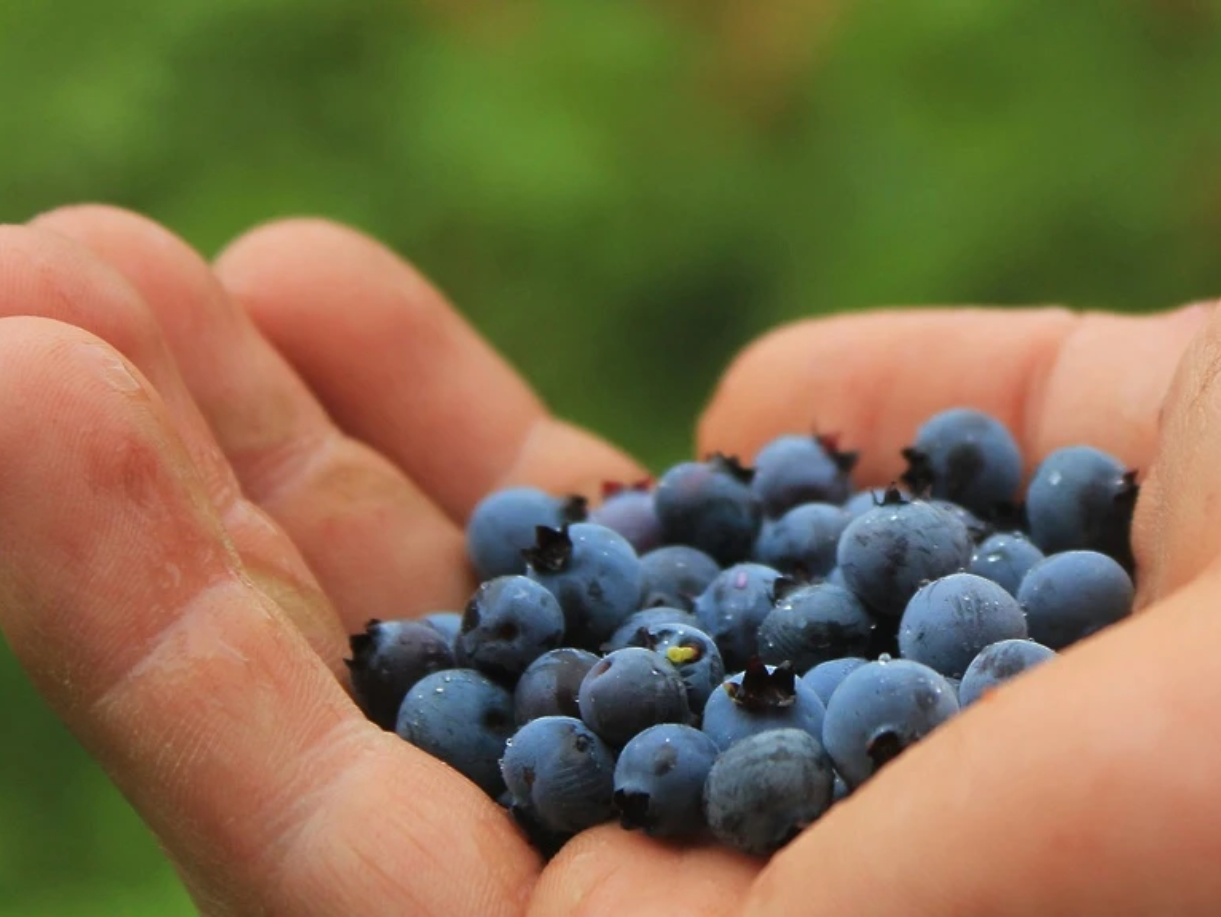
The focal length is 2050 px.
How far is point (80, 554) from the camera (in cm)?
16.2
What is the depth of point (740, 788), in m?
0.160
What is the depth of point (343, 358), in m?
0.240
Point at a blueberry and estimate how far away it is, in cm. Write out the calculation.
Position in the image: (883, 715)
Endpoints: (831, 755), (938, 673)
Span in pixels = √((938 - 831)² + (755 - 673)²) = 135 px
True span ≈ 1.1 cm
Depth = focal length · true span / span in pixels = 2050 · 1.1 / 135 = 16.7 cm
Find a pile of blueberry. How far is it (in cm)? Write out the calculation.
Position in the image: (749, 632)
Endpoints: (367, 715), (1126, 530)
Span in pixels = √((1126 - 367)² + (715 - 530)²) = 781 px
True span ≈ 7.1 cm
Depth = focal length · true span / span in pixels = 2050 · 7.1 / 781 = 18.6 cm
